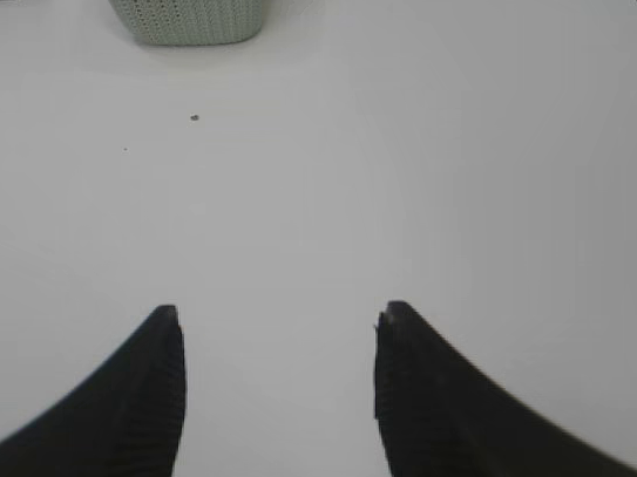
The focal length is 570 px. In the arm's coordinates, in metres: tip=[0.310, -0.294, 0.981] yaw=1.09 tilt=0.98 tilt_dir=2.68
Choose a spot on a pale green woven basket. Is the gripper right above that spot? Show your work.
Pale green woven basket: pixel (208, 5)
Going straight down, the gripper lands at: (286, 461)
Error right in the picture ≈ -0.055 m
Error up in the picture ≈ 0.338 m
Picture right, in the arm's axes = (cos(yaw), sin(yaw)) = (cos(1.09), sin(1.09)) = (0.462, 0.887)
Picture up, in the arm's axes = (-sin(yaw), cos(yaw)) = (-0.887, 0.462)
Move = error right × picture right + error up × picture up = -0.055 × (0.462, 0.887) + 0.338 × (-0.887, 0.462) = (-0.325, 0.107) m
Goal = tip + move = (0.310, -0.294) + (-0.325, 0.107) = (-0.015, -0.187) m
Distance to move = √((-0.325)² + 0.107²) = 0.342 m
Lined up (within 0.02 m)? 0.342 ≥ 0.02, so no
